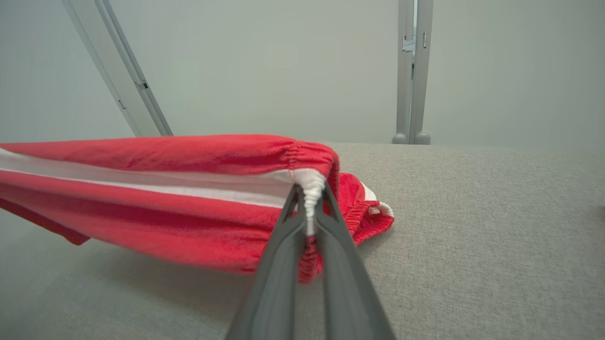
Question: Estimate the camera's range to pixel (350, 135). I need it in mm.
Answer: 733 mm

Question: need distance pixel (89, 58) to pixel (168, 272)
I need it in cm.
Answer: 90.1 cm

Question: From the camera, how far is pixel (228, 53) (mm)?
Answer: 730 mm

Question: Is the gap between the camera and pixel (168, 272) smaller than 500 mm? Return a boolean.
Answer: true

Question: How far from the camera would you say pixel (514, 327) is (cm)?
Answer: 14.0 cm

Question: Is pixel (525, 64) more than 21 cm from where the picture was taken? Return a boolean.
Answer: true

